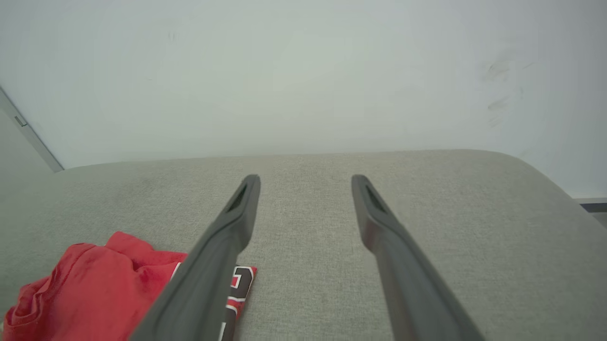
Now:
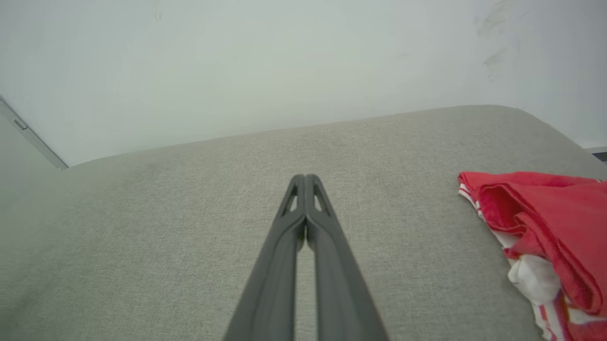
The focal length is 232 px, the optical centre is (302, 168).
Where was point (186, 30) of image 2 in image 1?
[197, 48]
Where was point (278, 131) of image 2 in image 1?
[277, 157]
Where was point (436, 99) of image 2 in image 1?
[437, 138]
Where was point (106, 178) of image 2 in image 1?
[98, 188]
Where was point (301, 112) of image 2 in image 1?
[302, 137]
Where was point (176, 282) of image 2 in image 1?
hidden
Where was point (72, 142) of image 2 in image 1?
[70, 143]
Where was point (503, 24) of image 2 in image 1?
[507, 73]
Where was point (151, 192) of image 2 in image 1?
[141, 211]
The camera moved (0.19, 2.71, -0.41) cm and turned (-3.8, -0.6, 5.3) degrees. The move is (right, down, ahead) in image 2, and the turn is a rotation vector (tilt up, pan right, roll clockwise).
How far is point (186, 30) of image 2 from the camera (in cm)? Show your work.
Match in image 1: (197, 48)
Lens distortion: small
Without the rotation = (197, 48) rotated by (3.8, 0.6, -5.3) degrees = (185, 39)
Disparity in y = 39 - 30 = 9 px, too small to triangulate
Depth: about 53.4 cm
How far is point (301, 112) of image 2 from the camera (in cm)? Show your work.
Match in image 1: (302, 137)
Lens distortion: small
Without the rotation = (302, 137) rotated by (3.8, 0.6, -5.3) degrees = (301, 121)
Disparity in y = 121 - 112 = 9 px, too small to triangulate
Depth: about 63.2 cm
